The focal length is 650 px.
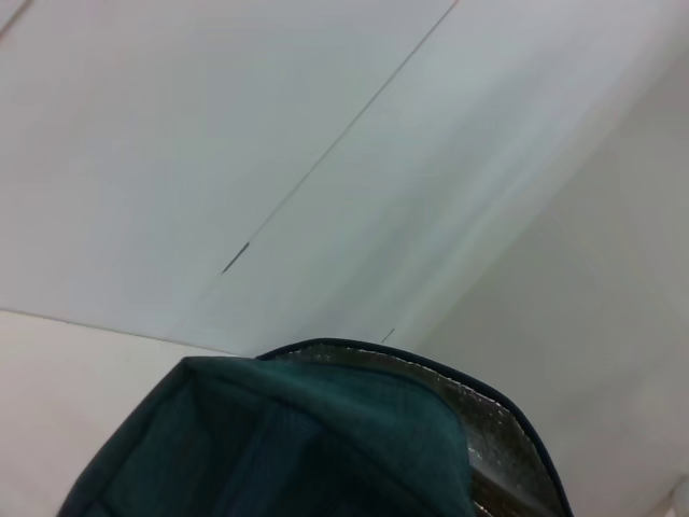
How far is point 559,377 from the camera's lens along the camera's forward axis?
5.565 feet

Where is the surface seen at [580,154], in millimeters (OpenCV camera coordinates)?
(600, -266, 1632)

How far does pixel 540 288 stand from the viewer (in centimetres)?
173.4

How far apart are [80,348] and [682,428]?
61.03 inches

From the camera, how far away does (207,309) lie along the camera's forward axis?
762 mm

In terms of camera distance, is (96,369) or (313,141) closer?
(96,369)

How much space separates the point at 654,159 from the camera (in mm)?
1719

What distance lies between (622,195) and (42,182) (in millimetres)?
1581

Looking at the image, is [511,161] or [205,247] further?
[511,161]

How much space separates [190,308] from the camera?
733 mm

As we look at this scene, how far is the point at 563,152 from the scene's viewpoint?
147.7 cm

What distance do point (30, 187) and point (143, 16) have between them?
14.2 cm

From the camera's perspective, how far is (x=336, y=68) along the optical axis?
624 mm

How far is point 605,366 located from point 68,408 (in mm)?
1496

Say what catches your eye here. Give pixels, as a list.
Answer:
- bag [300, 442]

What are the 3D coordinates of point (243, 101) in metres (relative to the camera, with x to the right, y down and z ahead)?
(-0.080, -0.137, 0.560)

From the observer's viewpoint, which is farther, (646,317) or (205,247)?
(646,317)

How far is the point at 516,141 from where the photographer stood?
1168 millimetres
